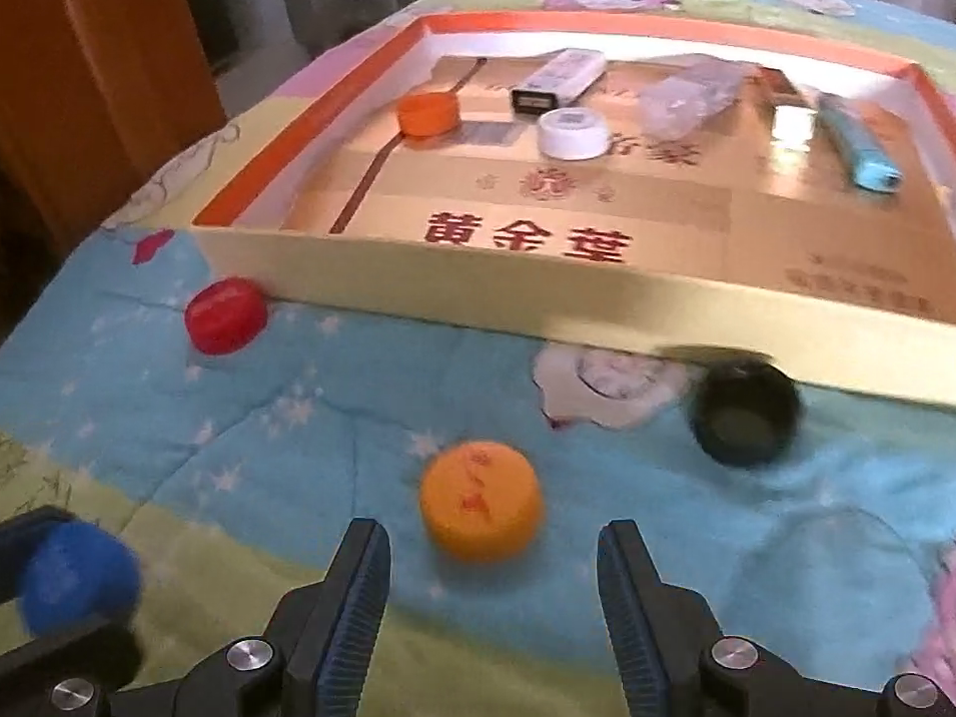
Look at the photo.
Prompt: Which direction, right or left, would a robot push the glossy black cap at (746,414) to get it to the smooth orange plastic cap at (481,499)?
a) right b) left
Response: b)

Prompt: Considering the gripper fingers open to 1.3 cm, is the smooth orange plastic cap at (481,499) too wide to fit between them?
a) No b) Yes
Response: b)

